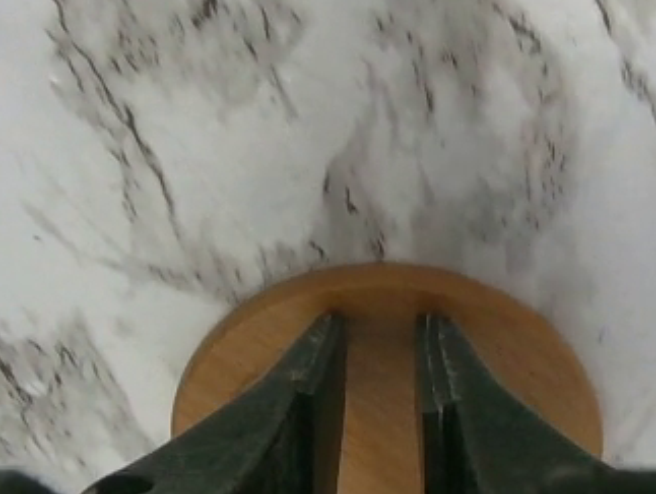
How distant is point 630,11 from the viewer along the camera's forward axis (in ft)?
0.41

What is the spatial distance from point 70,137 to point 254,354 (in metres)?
0.05

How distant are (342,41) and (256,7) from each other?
0.01 meters

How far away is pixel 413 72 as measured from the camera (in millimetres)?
134

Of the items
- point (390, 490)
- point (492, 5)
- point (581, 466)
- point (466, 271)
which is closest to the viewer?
point (581, 466)

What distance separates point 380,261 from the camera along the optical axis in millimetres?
153

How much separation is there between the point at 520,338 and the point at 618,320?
0.066 feet

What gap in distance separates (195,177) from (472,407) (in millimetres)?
75

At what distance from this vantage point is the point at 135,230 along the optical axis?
0.16 m

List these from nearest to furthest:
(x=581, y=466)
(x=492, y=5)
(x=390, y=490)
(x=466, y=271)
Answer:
(x=581, y=466) → (x=492, y=5) → (x=466, y=271) → (x=390, y=490)

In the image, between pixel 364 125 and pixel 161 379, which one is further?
pixel 161 379

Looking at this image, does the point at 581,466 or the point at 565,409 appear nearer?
the point at 581,466

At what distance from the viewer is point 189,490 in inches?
2.88

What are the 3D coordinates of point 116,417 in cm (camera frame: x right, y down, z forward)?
(-4.6, 3.7, 18.1)

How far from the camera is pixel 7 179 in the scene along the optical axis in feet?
0.51

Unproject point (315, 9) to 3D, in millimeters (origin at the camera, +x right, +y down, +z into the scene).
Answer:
(-2, -39, 131)

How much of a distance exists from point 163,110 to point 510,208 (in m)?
0.06

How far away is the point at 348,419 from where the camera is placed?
166 millimetres

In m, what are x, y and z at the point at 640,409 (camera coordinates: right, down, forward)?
(0.066, 0.034, 0.163)

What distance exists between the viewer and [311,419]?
0.10 metres

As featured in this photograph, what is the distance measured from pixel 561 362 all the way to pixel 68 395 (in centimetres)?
10.5

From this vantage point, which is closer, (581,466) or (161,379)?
(581,466)

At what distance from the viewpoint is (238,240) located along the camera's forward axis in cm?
15.5
